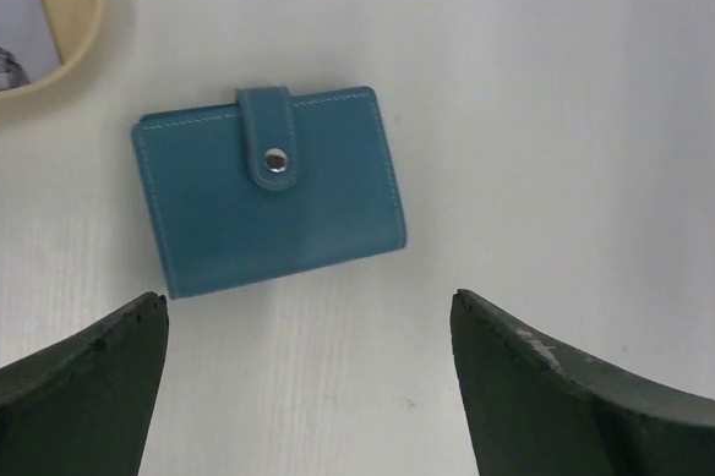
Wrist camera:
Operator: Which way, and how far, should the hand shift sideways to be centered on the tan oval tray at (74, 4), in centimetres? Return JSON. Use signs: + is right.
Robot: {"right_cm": -9.0}
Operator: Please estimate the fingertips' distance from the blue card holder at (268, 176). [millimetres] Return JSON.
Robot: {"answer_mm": 77}
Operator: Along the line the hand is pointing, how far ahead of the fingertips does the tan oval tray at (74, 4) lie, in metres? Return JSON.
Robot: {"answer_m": 0.118}
